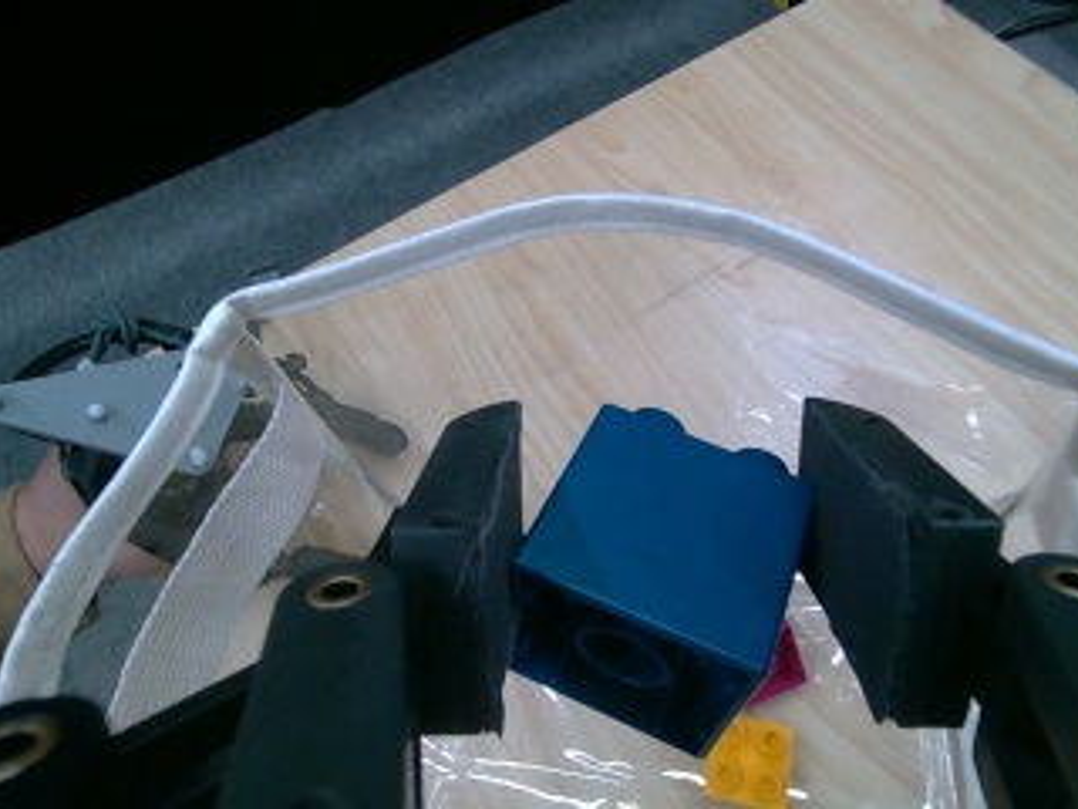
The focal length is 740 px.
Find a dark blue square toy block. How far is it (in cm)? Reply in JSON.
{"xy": [655, 564], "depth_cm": 9.0}
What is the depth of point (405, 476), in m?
0.38
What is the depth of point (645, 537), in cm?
9.2
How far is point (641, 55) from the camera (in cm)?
144.8
